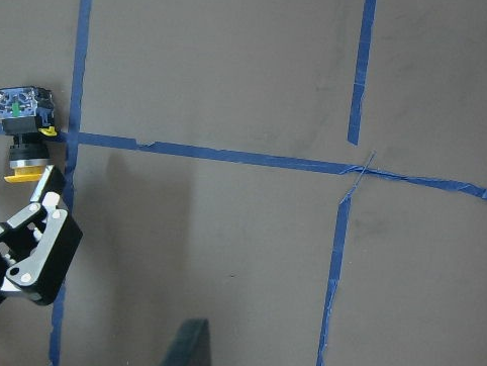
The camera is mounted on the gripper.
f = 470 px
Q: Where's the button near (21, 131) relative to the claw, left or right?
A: Confirmed: left.
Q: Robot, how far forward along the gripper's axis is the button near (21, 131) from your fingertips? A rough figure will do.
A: Roughly 22 cm ahead of the tips.
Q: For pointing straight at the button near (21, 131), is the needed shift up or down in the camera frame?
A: It has to go up to point at the button near (21, 131).
